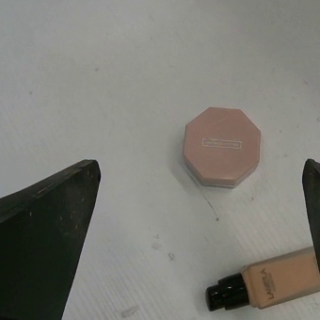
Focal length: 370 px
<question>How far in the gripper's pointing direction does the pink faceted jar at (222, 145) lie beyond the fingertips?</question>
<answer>Approx. 10.1 cm.</answer>
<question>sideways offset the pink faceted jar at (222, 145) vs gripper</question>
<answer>Right by 1.1 cm.</answer>
